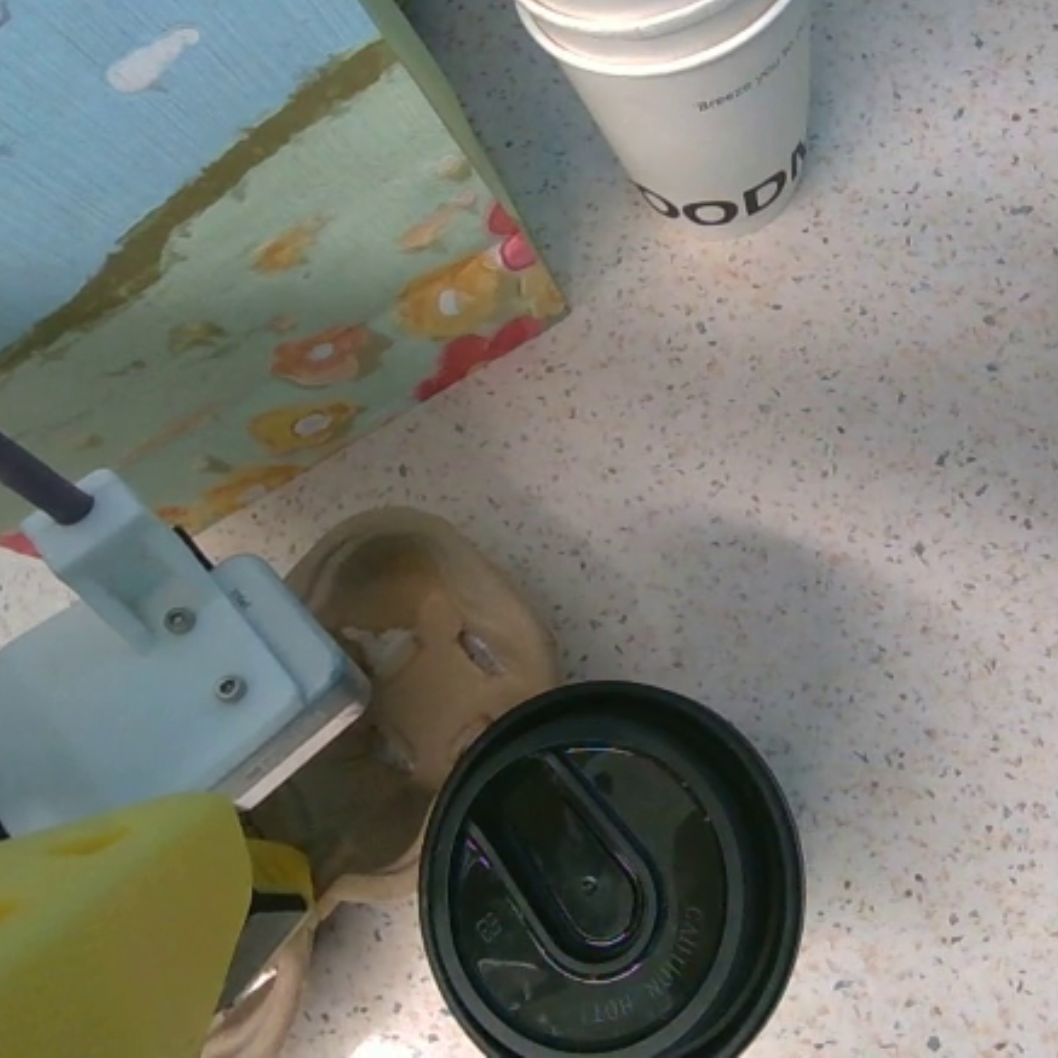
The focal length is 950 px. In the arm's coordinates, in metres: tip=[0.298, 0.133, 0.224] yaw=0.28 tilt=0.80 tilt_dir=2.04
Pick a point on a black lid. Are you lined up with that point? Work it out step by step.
Black lid: pixel (616, 887)
Going straight down, the gripper lands at: (787, 819)
Offset right in the image ~ -0.036 m
Offset up in the image ~ -0.014 m
Image right, in the arm's axes = (cos(yaw), sin(yaw)) = (cos(0.28), sin(0.28)) = (0.961, 0.276)
Image up, in the arm's axes = (-sin(yaw), cos(yaw)) = (-0.276, 0.961)
Move = offset right * image right + offset up * image up = -0.036 * (0.961, 0.276) + (-0.014) * (-0.276, 0.961) = (-0.031, -0.023) m
Goal = tip + move = (0.298, 0.133) + (-0.031, -0.023) = (0.267, 0.110) m
Length of the move = sqrt((-0.031)**2 + (-0.023)**2) = 0.039 m
Lined up (within 0.02 m)? 0.039 >= 0.02, so no
